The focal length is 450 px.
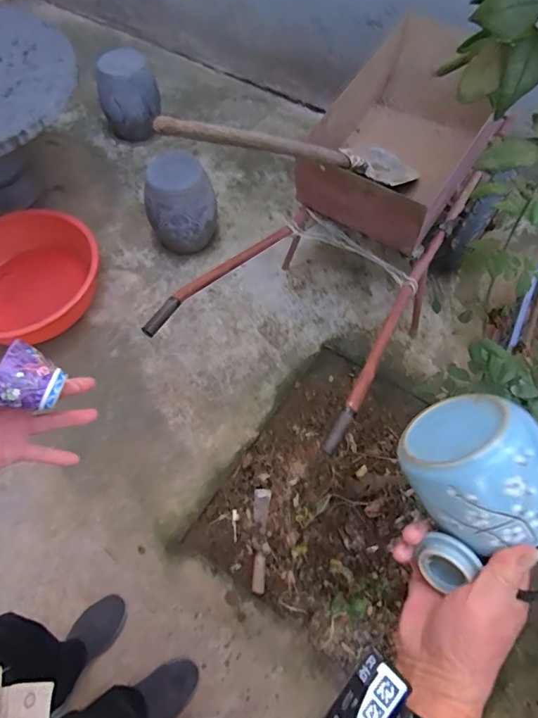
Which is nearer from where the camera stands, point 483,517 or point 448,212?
point 483,517

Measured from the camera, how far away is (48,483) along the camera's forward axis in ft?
4.53

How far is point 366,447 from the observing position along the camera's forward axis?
4.850ft

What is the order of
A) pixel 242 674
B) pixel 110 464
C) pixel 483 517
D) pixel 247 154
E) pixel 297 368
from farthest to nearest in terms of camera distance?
1. pixel 247 154
2. pixel 297 368
3. pixel 110 464
4. pixel 242 674
5. pixel 483 517

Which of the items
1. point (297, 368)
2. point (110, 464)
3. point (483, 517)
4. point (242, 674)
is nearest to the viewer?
point (483, 517)

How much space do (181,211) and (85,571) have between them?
1171mm

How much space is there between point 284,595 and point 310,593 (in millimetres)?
69

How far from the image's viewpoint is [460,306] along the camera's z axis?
1.69 m

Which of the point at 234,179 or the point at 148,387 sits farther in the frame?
the point at 234,179

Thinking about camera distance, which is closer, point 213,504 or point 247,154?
point 213,504

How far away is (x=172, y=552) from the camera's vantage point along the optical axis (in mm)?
1320

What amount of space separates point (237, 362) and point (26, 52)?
1301mm

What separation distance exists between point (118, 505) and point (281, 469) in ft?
1.62

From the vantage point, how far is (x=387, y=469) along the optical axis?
1.38 m

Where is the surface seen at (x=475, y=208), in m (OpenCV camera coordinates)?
(0.682, -0.500, 1.498)

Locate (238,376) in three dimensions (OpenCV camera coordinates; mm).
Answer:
(-105, 55, 1556)

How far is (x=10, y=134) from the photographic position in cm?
133.2

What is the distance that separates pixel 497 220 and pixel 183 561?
1.68 metres

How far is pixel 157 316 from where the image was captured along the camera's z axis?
1132 mm

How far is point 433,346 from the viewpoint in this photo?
66.84 inches

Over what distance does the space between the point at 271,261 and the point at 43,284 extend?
897 millimetres

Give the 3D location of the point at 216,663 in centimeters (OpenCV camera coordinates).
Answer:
(-13.9, 79.7, 125.3)

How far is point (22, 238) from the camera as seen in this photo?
170.4 centimetres
